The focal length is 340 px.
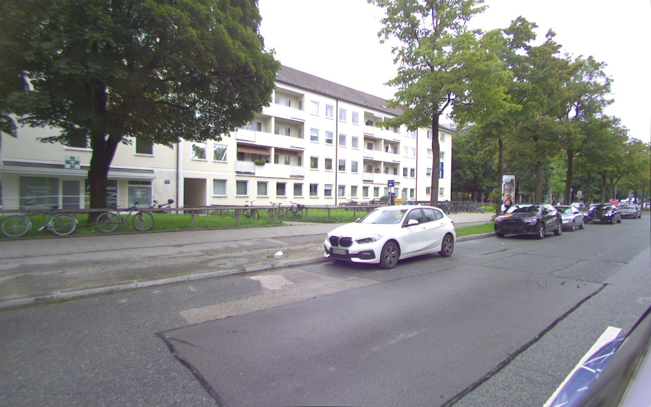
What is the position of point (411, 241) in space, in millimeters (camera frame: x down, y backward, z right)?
(1009, -8357, 2253)

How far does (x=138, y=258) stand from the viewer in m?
8.00

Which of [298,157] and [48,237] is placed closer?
[48,237]

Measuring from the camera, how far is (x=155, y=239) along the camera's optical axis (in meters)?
10.5

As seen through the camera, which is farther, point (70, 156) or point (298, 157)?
point (298, 157)

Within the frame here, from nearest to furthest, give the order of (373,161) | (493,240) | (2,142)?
(493,240)
(2,142)
(373,161)

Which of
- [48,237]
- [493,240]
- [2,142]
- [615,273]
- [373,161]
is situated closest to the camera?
[615,273]

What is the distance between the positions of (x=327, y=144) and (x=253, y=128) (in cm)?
869

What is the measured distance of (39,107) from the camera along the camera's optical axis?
8191 millimetres

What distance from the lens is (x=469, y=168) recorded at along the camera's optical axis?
60868mm

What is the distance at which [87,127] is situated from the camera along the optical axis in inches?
398

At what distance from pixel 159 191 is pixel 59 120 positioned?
54.7ft

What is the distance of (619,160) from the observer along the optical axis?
2721 centimetres

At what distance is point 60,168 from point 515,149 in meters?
30.7

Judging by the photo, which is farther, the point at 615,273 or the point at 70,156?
the point at 70,156

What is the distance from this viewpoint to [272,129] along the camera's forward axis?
33.2 m

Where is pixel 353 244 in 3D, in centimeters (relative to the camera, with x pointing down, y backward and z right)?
(100, -770, 73)

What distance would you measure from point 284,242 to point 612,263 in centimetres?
867

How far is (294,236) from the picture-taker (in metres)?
12.1

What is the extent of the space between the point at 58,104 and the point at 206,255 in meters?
6.21

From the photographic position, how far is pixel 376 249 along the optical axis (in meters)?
7.54

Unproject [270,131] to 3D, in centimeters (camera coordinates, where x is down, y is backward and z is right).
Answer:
(-646, -3324, -498)

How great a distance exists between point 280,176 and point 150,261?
26.3m
